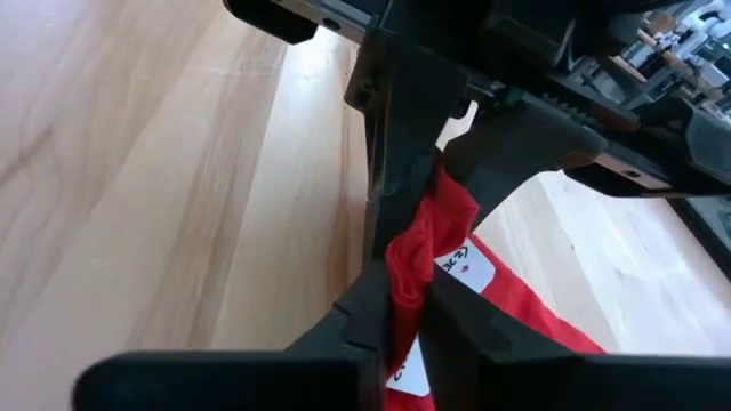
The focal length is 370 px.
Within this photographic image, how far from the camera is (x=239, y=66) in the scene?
207mm

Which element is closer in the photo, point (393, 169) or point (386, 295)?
point (386, 295)

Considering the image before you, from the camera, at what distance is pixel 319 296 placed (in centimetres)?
14.3

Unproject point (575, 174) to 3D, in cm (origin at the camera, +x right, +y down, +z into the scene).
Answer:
(9.1, -1.5, 16.1)

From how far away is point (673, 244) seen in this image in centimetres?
40.3

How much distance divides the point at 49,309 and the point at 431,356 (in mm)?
101

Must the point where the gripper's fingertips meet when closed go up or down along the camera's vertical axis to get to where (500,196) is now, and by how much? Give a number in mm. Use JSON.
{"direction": "up", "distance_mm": 22}

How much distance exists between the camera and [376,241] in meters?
0.113

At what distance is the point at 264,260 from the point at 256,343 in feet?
0.103

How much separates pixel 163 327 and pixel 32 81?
0.108 m

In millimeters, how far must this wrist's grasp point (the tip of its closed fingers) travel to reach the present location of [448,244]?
16

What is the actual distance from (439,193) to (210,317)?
0.082m

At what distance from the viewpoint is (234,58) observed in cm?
20.9

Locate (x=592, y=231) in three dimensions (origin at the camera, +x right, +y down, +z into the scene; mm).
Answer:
(194, 20, 314)

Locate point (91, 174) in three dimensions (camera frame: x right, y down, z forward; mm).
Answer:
(-95, -12, 127)

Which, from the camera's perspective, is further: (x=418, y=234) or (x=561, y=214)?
(x=561, y=214)

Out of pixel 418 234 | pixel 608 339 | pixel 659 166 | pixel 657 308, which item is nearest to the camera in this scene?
pixel 418 234

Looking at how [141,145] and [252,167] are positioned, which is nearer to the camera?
[141,145]

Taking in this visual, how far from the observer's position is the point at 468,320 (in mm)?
68

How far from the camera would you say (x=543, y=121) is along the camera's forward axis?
0.340ft

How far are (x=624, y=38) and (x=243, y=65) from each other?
0.181 m

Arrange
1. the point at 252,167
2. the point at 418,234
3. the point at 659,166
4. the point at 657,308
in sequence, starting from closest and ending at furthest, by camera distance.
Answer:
the point at 418,234, the point at 659,166, the point at 252,167, the point at 657,308

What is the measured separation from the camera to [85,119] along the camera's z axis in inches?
5.45

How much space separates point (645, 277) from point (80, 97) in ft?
1.313

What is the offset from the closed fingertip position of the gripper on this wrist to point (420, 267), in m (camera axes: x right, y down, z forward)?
(0.003, -0.003, -0.015)

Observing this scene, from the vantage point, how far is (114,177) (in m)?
0.130

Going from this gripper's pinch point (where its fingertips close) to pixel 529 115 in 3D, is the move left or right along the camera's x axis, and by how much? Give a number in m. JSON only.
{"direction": "right", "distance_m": 0.035}
